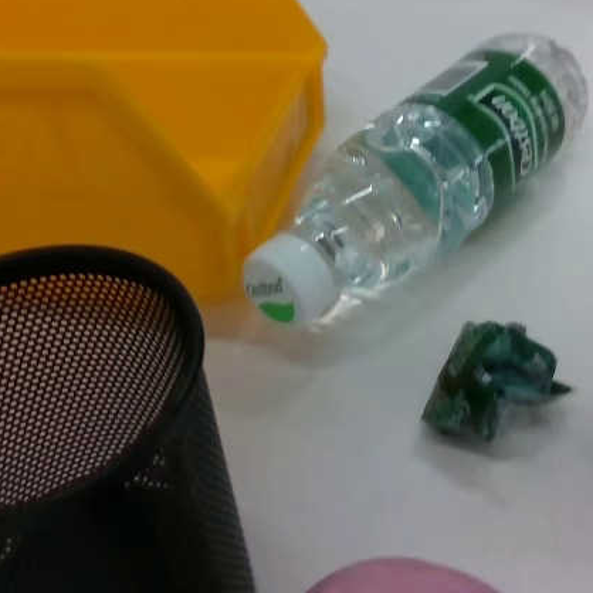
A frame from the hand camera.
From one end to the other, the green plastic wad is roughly 4.4 cm.
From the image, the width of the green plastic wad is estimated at 2.7 cm.
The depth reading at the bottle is 31.9 cm.
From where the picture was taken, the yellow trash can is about 29.9 cm away.
